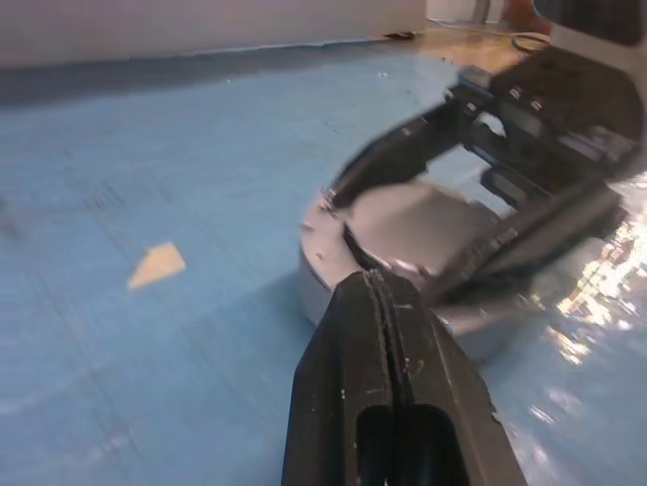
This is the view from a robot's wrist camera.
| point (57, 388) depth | 14.0 centimetres |
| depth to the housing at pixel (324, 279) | 13.6 centimetres |
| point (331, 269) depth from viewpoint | 14.0 centimetres |
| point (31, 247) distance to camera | 20.3 centimetres |
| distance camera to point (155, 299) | 17.8 centimetres |
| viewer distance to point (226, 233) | 22.3 centimetres |
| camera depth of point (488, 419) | 6.1 centimetres |
